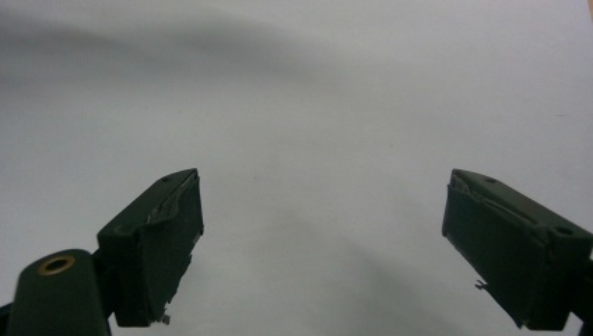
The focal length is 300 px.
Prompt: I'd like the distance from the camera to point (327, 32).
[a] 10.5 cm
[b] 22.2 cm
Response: [b]

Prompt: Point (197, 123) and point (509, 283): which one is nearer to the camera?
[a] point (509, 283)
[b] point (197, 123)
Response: [a]

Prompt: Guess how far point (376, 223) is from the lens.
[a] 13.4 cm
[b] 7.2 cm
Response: [a]

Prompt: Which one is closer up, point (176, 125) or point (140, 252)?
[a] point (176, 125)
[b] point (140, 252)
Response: [b]

